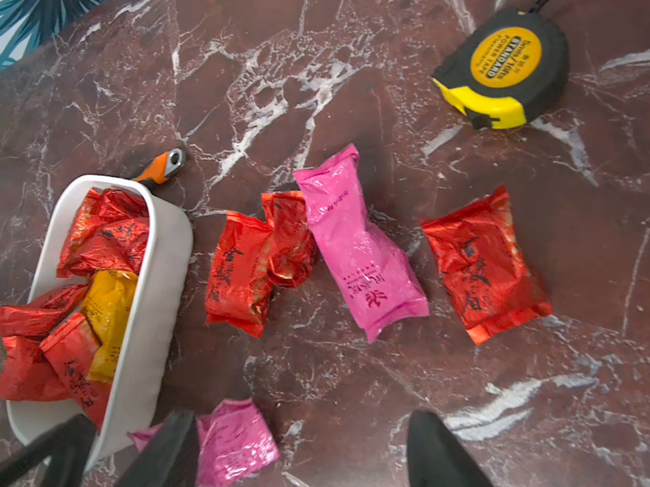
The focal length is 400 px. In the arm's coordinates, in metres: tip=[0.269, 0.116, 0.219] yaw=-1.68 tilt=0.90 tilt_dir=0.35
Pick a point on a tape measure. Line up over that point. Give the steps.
Tape measure: pixel (502, 65)
Going straight down, the gripper lands at: (450, 374)
Offset right in the image: about 0.059 m
Offset up in the image: about 0.179 m
Image right, in the arm's axes = (cos(yaw), sin(yaw)) = (cos(-1.68), sin(-1.68)) = (-0.109, -0.994)
Image up, in the arm's axes = (-sin(yaw), cos(yaw)) = (0.994, -0.109)
Move = offset right * image right + offset up * image up = 0.059 * (-0.109, -0.994) + 0.179 * (0.994, -0.109) = (0.171, -0.078) m
Target = tip + move = (0.269, 0.116) + (0.171, -0.078) = (0.440, 0.038) m
Length of the move = sqrt(0.171^2 + (-0.078)^2) = 0.188 m
Lined up before moving (within 0.02 m)? 0.188 >= 0.02, so no
